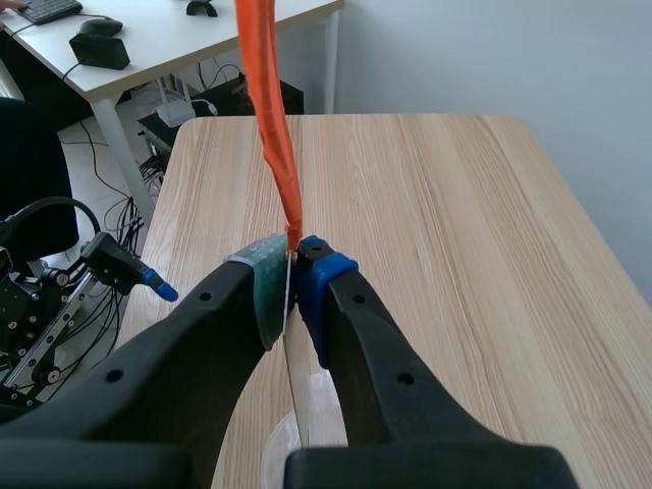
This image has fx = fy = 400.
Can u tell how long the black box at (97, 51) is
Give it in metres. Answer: ~0.110 m.
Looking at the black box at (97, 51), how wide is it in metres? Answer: ~0.064 m.
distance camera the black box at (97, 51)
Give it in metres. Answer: ~0.785 m.
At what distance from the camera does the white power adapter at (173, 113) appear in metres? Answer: ~1.131 m.
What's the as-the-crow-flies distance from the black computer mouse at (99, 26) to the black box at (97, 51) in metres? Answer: ~0.122 m.
